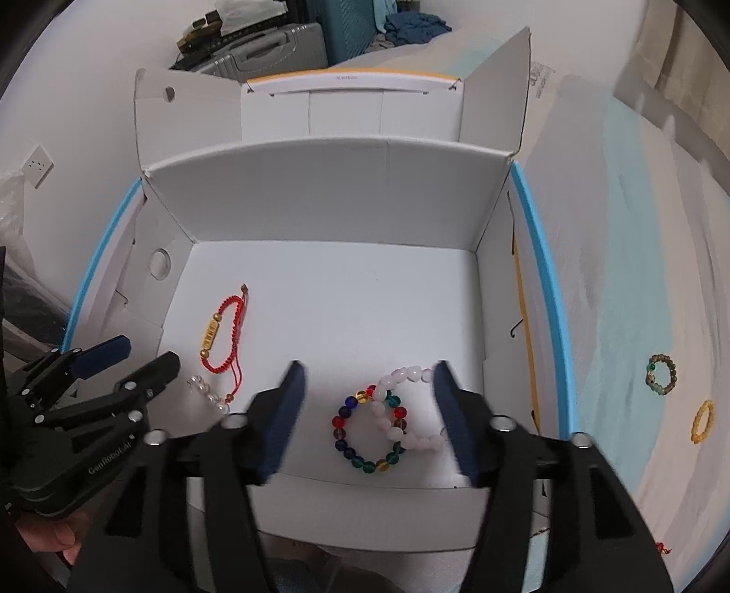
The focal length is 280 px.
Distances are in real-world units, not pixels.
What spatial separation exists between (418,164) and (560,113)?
2.016 ft

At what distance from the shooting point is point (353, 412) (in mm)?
208

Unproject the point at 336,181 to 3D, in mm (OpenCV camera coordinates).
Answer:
(-23, -92, 213)

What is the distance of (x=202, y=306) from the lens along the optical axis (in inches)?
10.25

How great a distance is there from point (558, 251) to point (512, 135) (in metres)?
0.164

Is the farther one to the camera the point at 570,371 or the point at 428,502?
the point at 428,502

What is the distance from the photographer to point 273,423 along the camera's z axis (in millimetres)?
76

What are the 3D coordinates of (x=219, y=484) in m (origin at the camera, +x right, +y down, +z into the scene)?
(-0.035, 0.044, 0.049)

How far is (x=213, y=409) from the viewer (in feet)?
0.702

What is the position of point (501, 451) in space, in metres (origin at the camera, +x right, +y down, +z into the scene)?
(0.038, 0.044, 0.064)

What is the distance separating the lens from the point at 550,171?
339 mm

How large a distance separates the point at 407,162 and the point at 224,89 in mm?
330

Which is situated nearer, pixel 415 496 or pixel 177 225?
pixel 415 496

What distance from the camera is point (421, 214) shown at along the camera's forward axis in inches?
9.35

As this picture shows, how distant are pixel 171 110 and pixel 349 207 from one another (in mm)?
246

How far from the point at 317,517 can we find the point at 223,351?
17.1 centimetres

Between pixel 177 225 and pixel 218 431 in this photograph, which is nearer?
pixel 218 431

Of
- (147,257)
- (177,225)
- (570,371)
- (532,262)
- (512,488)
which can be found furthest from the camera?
(177,225)

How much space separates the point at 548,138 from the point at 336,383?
55.1 cm

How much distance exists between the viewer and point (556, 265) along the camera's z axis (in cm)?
25.8

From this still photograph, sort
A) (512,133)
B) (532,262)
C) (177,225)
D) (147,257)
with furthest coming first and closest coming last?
(177,225) → (147,257) → (512,133) → (532,262)

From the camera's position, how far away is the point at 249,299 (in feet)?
0.854

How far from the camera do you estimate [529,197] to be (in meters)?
0.150
